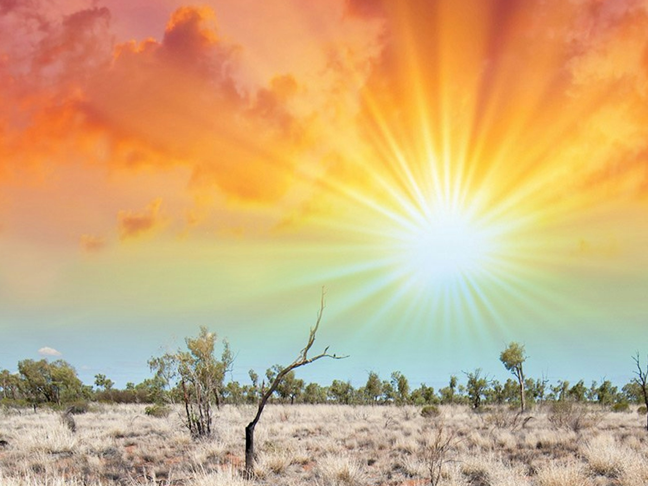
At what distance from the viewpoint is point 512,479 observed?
34.9ft

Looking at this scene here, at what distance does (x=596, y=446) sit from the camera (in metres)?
15.3

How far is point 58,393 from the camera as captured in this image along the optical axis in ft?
156

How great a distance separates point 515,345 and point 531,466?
3138cm

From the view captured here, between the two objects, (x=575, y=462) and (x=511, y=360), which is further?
(x=511, y=360)

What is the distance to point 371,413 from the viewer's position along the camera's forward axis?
124ft

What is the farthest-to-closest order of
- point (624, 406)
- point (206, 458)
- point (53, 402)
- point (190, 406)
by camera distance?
point (53, 402), point (624, 406), point (190, 406), point (206, 458)

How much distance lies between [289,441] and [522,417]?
16.4 metres

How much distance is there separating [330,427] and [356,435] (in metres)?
3.69

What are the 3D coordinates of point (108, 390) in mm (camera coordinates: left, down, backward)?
(27005, 19537, -64099)

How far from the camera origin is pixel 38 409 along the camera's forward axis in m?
40.0

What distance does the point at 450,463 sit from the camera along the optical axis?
1445 centimetres

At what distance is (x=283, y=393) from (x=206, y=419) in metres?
39.2

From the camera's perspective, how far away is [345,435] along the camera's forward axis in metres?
22.2

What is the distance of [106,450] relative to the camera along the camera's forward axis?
18.8 m

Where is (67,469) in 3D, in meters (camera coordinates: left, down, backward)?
(7.58, 6.96, -15.04)

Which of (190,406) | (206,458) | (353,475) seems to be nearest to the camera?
(353,475)

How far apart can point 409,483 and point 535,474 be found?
12.0 feet

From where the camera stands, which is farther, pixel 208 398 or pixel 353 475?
pixel 208 398

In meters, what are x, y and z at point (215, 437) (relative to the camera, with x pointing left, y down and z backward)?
(4.70, 8.88, -21.65)

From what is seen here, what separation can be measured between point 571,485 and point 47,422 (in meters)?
27.9

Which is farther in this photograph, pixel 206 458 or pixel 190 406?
pixel 190 406

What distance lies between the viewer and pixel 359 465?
50.0ft
